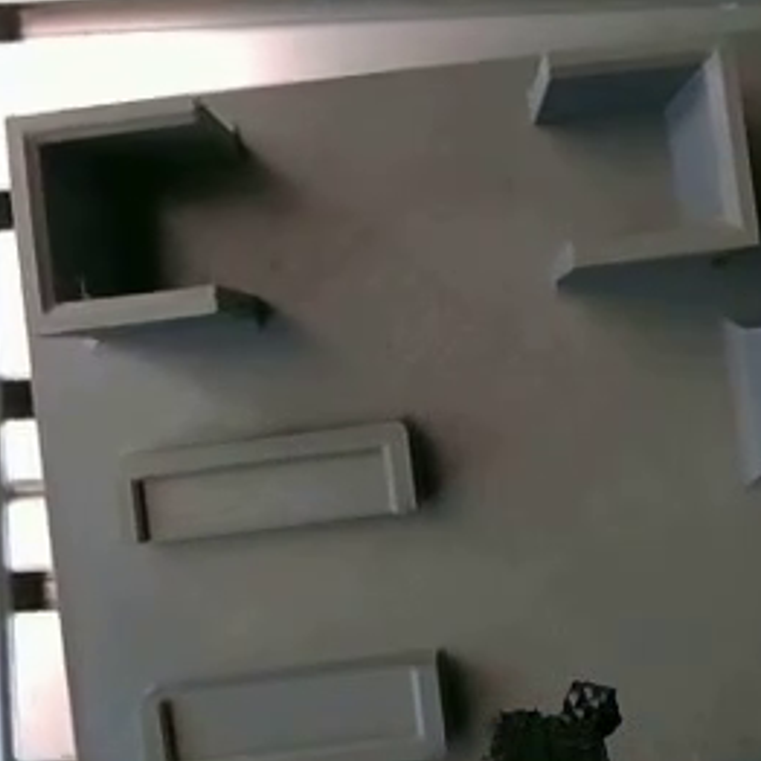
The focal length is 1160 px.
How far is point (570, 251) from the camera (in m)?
0.196
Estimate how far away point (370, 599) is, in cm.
23.2
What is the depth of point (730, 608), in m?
0.234
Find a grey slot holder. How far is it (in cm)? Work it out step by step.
Pixel: (341, 474)
Edge pixels: (127, 502), (410, 466)
Size in pixels = sqrt((410 - 127)^2 + (502 - 466)^2) = 285 px
Physical size ≈ 5.5 cm
Distance = focal length * physical size / size in pixels = 1160 * 5.5 / 285 = 22.4 cm
